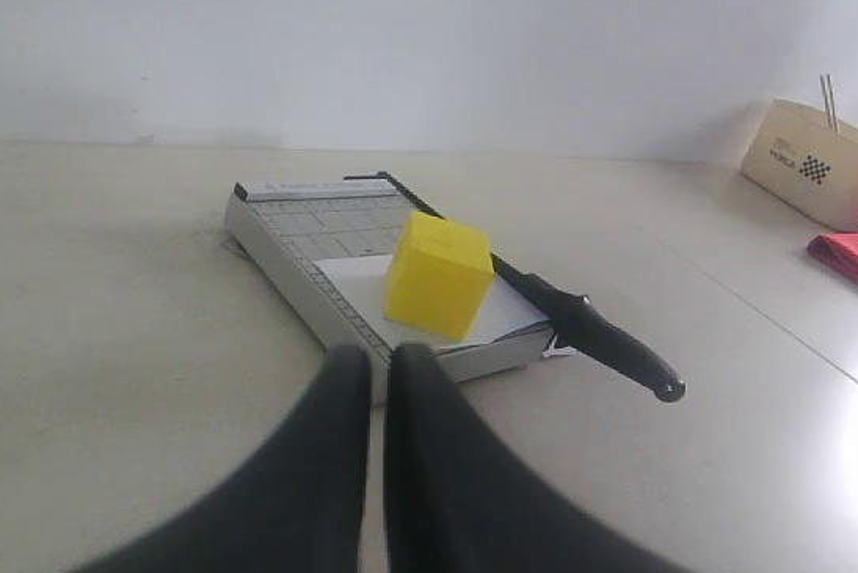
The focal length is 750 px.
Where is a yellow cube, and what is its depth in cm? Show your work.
Pixel: (443, 264)
Edge pixels: (424, 328), (457, 224)
Size in the image = sqrt((457 - 424)^2 + (328 - 224)^2) = 109 px
Real size: about 8.0 cm
Depth = focal length * real size / size in the image = 750 * 8.0 / 109 = 55.0 cm
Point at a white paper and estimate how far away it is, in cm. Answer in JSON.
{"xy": [358, 277], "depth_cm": 56.4}
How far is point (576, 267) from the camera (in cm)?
79.4
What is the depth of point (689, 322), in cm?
77.1
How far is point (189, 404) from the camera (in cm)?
45.3
